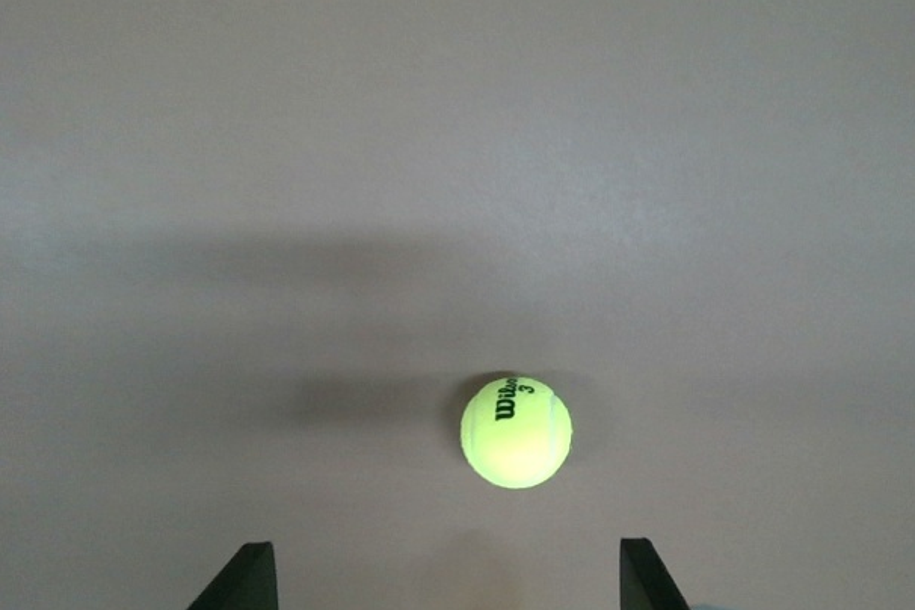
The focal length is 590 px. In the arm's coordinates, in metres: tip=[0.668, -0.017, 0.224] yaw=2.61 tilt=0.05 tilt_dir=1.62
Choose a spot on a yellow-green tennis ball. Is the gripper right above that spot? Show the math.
Yellow-green tennis ball: pixel (515, 429)
Where the gripper would land: (456, 373)
Gap right in the image ≈ 0.034 m
Gap up in the image ≈ -0.021 m
Image right, in the arm's axes = (cos(yaw), sin(yaw)) = (cos(2.61), sin(2.61)) = (-0.862, 0.507)
Image up, in the arm's axes = (-sin(yaw), cos(yaw)) = (-0.507, -0.862)
Move = gap right · image right + gap up · image up = 0.034 · (-0.862, 0.507) + (-0.021) · (-0.507, -0.862) = (-0.019, 0.035) m
New position = tip + move = (0.668, -0.017) + (-0.019, 0.035) = (0.649, 0.018) m
Distance to move = √((-0.019)² + 0.035²) = 0.040 m
Lined up (within 0.02 m)? 0.040 ≥ 0.02, so no
